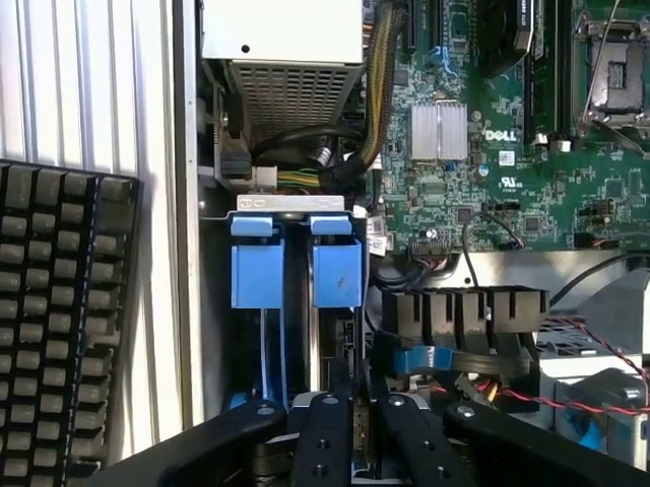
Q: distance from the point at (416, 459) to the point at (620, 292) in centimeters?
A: Measured point to point, the point at (416, 459) and the point at (620, 292) are 25.9 cm apart.
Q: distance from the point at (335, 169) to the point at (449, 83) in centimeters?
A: Measured point to point, the point at (335, 169) and the point at (449, 83) are 14.5 cm apart.
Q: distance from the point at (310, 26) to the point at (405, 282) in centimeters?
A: Measured point to point, the point at (310, 26) and the point at (405, 282) are 19.8 cm apart.
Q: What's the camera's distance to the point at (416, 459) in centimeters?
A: Looking through the camera, the point at (416, 459) is about 8.3 cm away.
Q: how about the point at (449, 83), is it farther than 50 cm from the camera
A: nope
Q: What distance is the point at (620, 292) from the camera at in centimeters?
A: The estimated depth of the point at (620, 292) from the camera is 26.7 cm.
